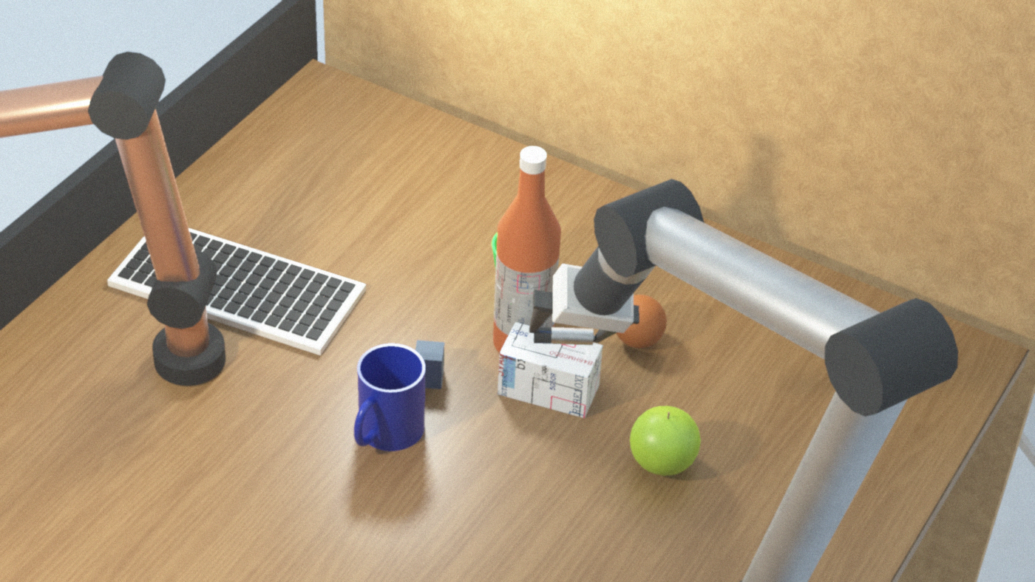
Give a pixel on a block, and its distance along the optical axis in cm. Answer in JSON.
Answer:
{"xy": [432, 362], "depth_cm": 244.4}

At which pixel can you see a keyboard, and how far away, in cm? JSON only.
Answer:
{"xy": [259, 292], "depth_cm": 256.3}

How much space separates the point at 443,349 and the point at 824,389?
472 millimetres

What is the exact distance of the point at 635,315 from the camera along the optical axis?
7.104 ft

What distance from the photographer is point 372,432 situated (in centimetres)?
237.9

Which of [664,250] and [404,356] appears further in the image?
[404,356]

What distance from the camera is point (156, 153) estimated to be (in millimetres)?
2249

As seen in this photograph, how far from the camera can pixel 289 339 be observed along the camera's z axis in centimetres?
251.1

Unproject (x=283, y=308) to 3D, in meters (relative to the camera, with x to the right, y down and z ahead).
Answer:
(-0.294, 0.022, 2.544)

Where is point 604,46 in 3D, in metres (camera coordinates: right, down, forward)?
(0.116, -0.328, 2.718)

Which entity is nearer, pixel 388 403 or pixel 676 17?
pixel 388 403

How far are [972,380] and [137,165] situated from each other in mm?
1054

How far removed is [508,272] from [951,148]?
1.899ft

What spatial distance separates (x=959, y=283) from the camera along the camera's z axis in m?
2.64

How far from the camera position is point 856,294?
262.7cm

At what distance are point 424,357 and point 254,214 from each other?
0.39 metres

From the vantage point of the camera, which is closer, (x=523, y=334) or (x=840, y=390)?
(x=840, y=390)

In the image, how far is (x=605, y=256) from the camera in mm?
2005

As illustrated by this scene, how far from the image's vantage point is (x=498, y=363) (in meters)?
2.51
